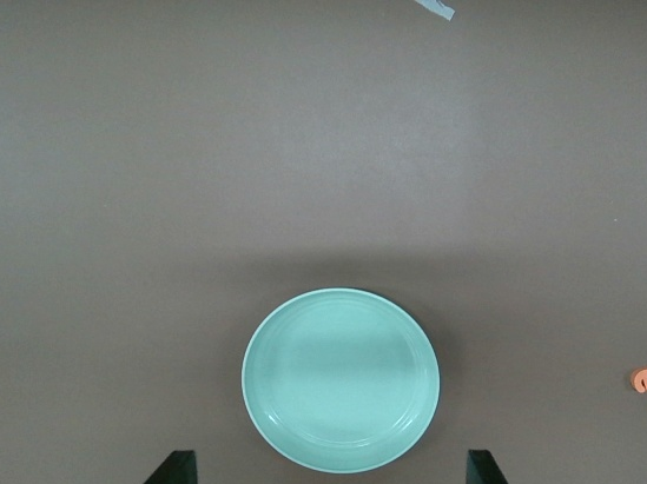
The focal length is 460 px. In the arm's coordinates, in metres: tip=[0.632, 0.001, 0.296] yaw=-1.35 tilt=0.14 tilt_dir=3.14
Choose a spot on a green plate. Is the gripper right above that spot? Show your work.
Green plate: pixel (341, 371)
Spot straight below the gripper: (360, 282)
Gap right in the image: about -0.022 m
Gap up in the image: about -0.092 m
Image right, in the arm's axes = (cos(yaw), sin(yaw)) = (cos(-1.35), sin(-1.35)) = (0.219, -0.976)
Image up, in the arm's axes = (-sin(yaw), cos(yaw)) = (0.976, 0.219)
Move = gap right * image right + gap up * image up = -0.022 * (0.219, -0.976) + (-0.092) * (0.976, 0.219) = (-0.095, 0.001) m
Target = tip + move = (0.632, 0.001) + (-0.095, 0.001) = (0.537, 0.002) m
Distance to move = sqrt((-0.095)^2 + 0.001^2) = 0.095 m
Lined up (within 0.02 m)? 0.095 >= 0.02, so no
